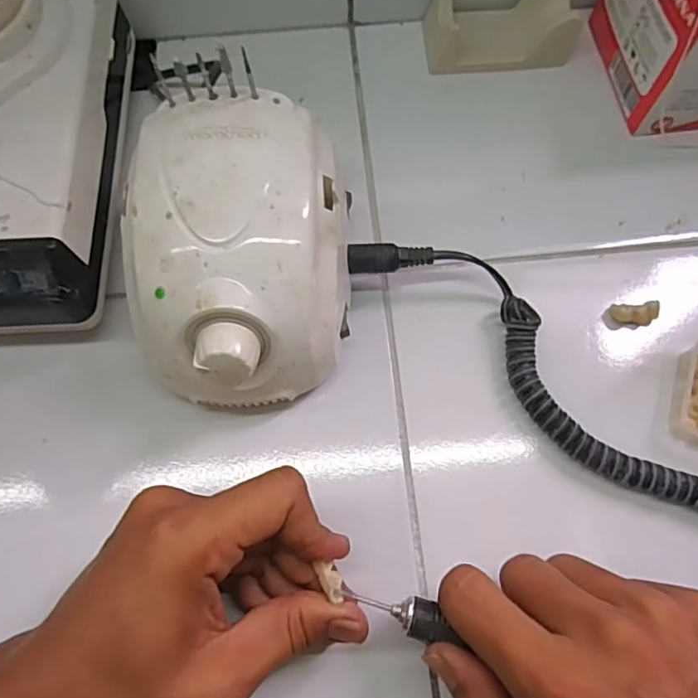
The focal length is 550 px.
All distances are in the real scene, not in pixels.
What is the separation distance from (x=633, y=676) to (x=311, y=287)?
18.8cm

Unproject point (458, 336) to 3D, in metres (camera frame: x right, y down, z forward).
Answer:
(0.060, -0.007, 0.305)

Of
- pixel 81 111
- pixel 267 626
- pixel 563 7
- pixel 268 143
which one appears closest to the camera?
pixel 267 626

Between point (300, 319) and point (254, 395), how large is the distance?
49 millimetres

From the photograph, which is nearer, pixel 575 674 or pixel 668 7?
pixel 575 674

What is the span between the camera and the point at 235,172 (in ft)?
0.800

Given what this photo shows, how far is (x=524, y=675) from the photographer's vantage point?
0.189m

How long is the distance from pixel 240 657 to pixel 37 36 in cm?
30.8

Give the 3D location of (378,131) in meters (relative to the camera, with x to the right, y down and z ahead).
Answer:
(0.019, -0.139, 0.352)

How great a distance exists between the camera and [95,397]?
30.0 cm

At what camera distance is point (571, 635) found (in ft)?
0.642

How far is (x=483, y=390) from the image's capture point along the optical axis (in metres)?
0.295

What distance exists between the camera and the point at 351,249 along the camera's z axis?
289mm

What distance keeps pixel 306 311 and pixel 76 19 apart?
20.7cm

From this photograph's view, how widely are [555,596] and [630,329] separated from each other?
160 millimetres

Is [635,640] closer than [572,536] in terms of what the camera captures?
Yes

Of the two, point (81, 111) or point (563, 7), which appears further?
point (563, 7)

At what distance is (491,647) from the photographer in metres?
0.199

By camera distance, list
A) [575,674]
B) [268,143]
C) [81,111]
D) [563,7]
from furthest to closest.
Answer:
[563,7]
[81,111]
[268,143]
[575,674]

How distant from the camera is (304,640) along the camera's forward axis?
0.222m

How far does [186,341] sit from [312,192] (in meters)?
0.089

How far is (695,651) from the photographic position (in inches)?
7.56

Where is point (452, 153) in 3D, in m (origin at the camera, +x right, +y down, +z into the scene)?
(0.065, -0.123, 0.347)
